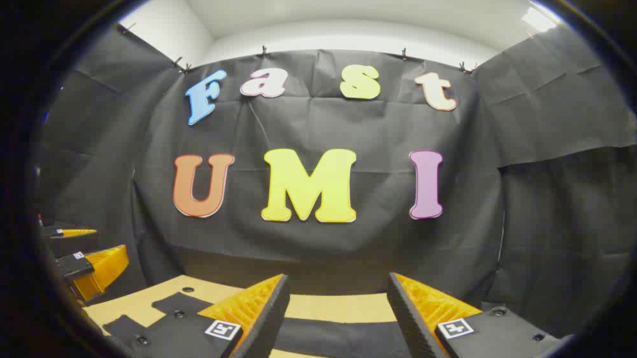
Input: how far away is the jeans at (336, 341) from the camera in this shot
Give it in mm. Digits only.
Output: 366
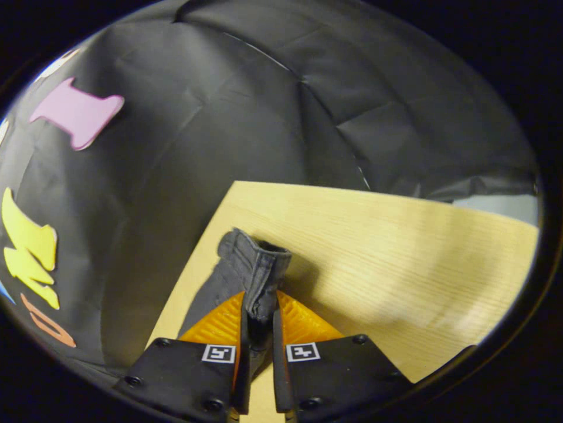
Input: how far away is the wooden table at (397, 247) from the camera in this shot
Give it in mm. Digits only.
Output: 108
